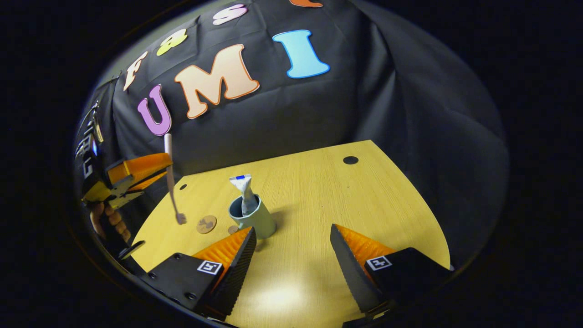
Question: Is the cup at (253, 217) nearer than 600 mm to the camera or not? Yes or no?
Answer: yes

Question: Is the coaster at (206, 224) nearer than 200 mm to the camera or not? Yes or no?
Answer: no

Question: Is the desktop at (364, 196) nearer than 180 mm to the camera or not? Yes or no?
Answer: no

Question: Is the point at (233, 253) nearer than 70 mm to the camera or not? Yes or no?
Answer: no

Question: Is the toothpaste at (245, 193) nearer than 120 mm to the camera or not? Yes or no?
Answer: no

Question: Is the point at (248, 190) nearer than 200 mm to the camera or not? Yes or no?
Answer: no

